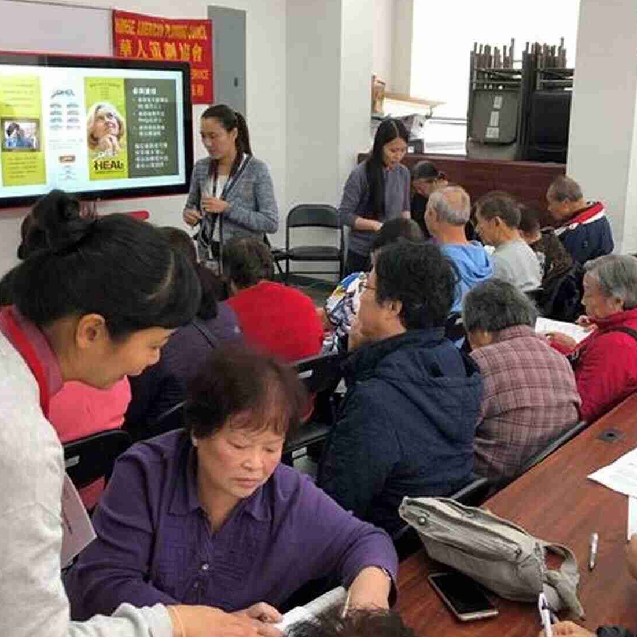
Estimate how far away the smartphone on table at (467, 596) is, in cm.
141.9
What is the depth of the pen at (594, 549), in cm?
158.9
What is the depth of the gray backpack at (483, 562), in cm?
141.6
